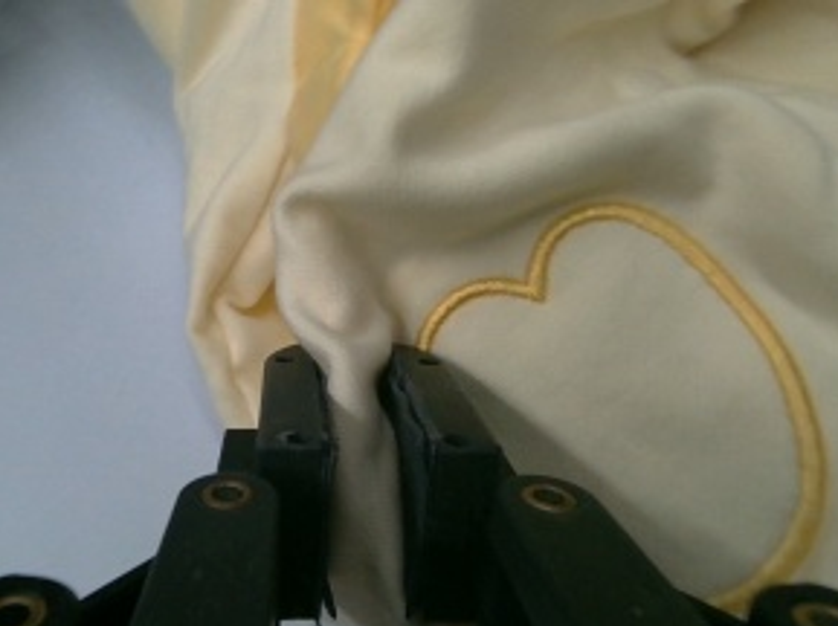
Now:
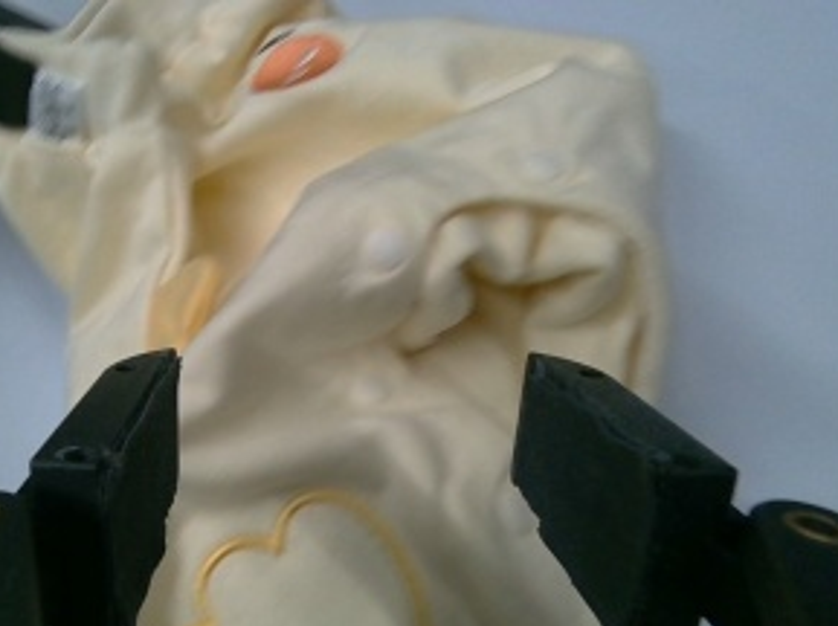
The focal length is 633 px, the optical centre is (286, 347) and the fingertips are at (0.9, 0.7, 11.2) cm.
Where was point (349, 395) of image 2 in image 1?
[617, 91]
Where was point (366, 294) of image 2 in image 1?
out of view
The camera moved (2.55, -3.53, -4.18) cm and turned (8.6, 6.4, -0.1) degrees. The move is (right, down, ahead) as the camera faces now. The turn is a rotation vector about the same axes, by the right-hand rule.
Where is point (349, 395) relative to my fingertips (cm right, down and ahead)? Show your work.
In image 1: (617, 91)
Lens distortion: small
Without the rotation = (617, 91) rotated by (-8.6, -6.4, 0.1) degrees = (519, 206)
Shift in y = 206 − 395 = -189 px
Pixels from centre = 206 − 347 = -141 px
Depth = (focal length × move down − pixels from centre × move ahead) ÷ shift = (633 × (-3.53) − (-141) × (-4.18)) ÷ (-189) = (-2234.49 − 589.38) ÷ (-189) = -2823.87 ÷ (-189) = 14.9 cm
Right of the camera = (x − centre x) × depth ÷ focal length = (349 − 286) × 14.9 ÷ 633 = 1.5 cm
Down from the camera = (y − centre y) × depth ÷ focal length = (395 − 347) × 14.9 ÷ 633 = 1.1 cm
From the fingertips = (right, down, depth) − fingertips = (1.5, 1.1, 14.9) − (0.9, 0.7, 11.2) = (0.6, 0.4, 3.7) cm
Between the fingers? no
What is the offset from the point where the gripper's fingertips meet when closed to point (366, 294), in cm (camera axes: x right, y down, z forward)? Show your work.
In image 1: out of view, so can't triangulate
Estimated depth ≈ 14.0 cm
Right of the camera = (x − centre x) × depth ÷ focal length = (366 − 286) × 14.0 ÷ 633 = 1.8 cm
Down from the camera = (y − centre y) × depth ÷ focal length = (294 − 347) × 14.0 ÷ 633 = -1.2 cm
From the fingertips = (right, down, depth) − fingertips = (1.8, -1.2, 14.0) − (0.9, 0.7, 11.2) = (0.9, -1.9, 2.8) cm
Between the fingers? no
